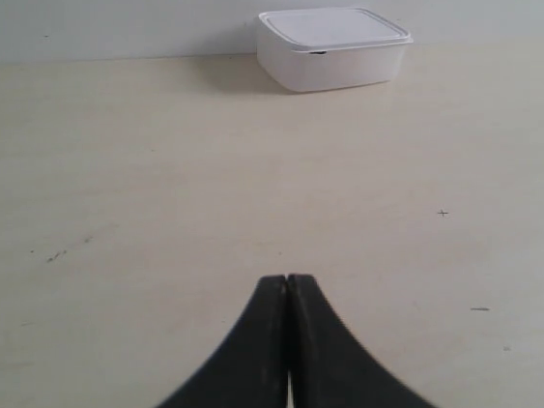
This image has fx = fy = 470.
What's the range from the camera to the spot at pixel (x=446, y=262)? Close to 14.6in.
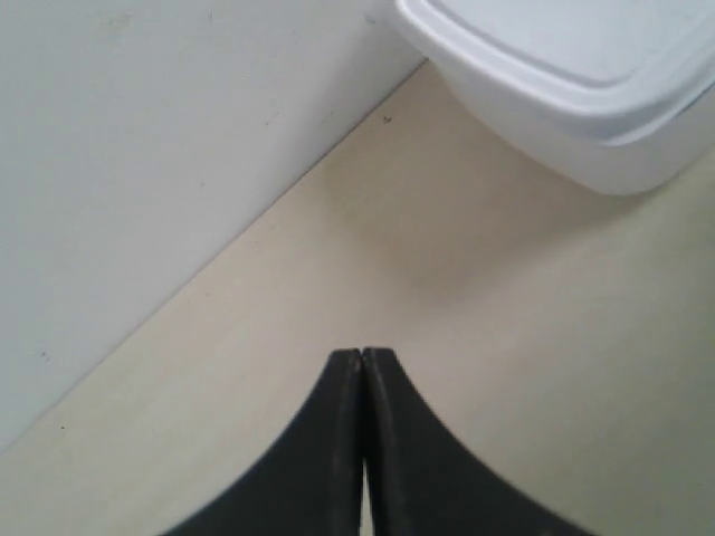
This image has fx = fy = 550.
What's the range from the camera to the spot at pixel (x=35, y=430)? Close to 13.1in.
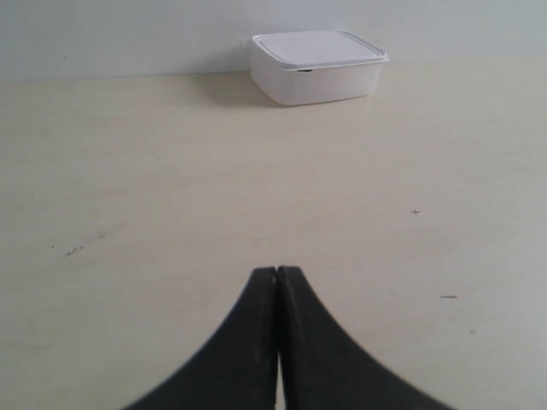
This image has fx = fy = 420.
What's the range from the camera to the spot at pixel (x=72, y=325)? Close to 11.4in.
